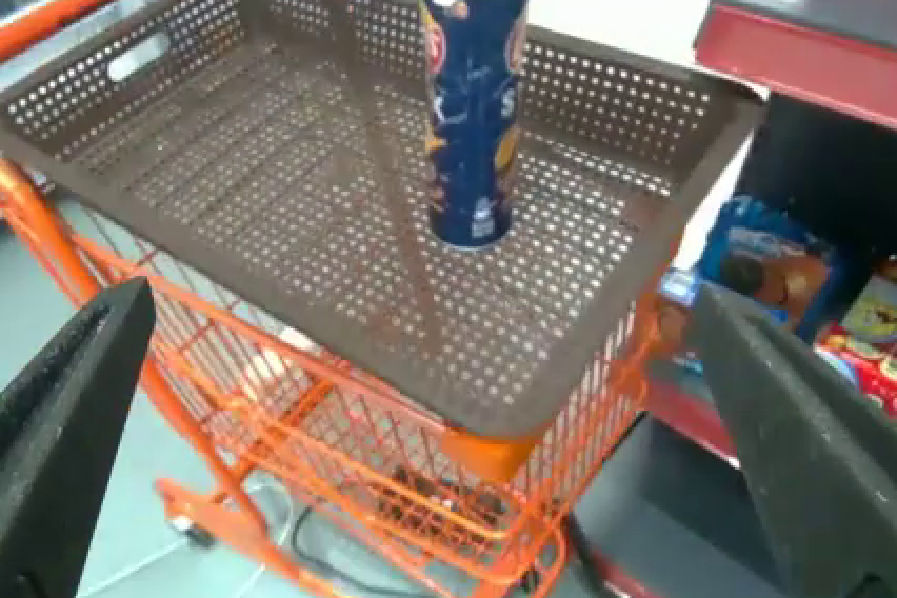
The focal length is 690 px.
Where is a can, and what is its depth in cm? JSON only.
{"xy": [472, 11], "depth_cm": 38.3}
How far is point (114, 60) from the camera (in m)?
0.62
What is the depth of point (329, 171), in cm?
59.9
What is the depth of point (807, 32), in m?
0.46
